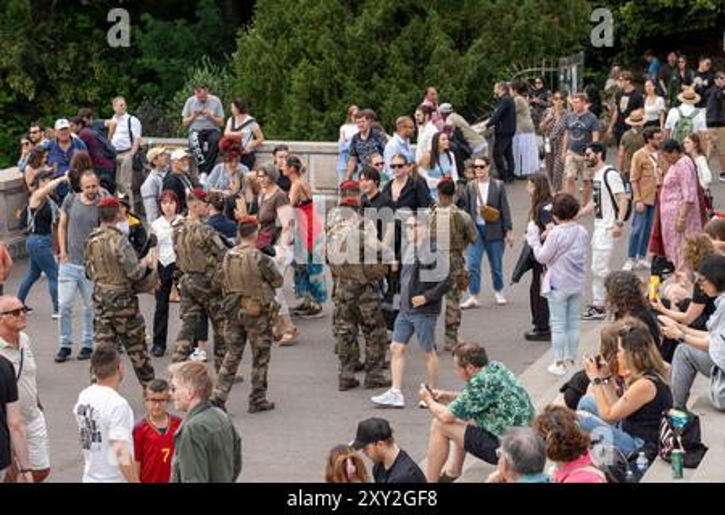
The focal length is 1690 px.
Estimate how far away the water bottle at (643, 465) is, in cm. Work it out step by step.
Opposite edges: (639, 452), (645, 472)
Actual size ≈ 12.9 cm
Size in the image = sqrt((645 - 639)^2 + (472 - 452)^2) = 21 px
Distance from the camera = focal length * actual size / size in the image = 1690 * 12.9 / 21 = 1038.1 cm
